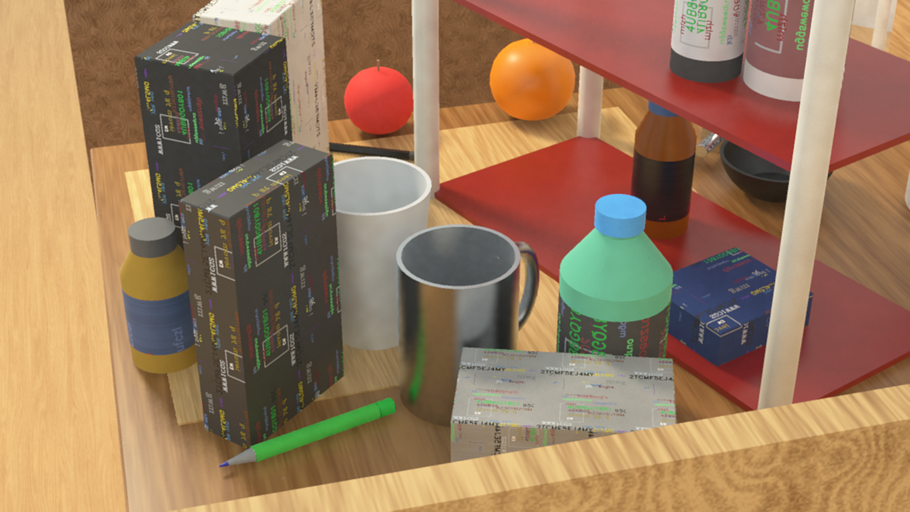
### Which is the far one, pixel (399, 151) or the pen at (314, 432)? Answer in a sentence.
Between pixel (399, 151) and the pen at (314, 432), the object deeper in the scene is pixel (399, 151).

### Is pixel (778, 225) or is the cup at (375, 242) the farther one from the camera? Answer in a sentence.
Seen from the camera, of pixel (778, 225) and the cup at (375, 242) the further one is pixel (778, 225).

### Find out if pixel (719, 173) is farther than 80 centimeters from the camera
yes

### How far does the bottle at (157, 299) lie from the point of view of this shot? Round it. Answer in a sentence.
The distance between the lens and the bottle at (157, 299) is 91 centimeters.

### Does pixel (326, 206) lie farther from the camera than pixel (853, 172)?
no

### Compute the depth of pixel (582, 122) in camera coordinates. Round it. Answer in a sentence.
Measured from the camera, pixel (582, 122) is 122 centimeters away.

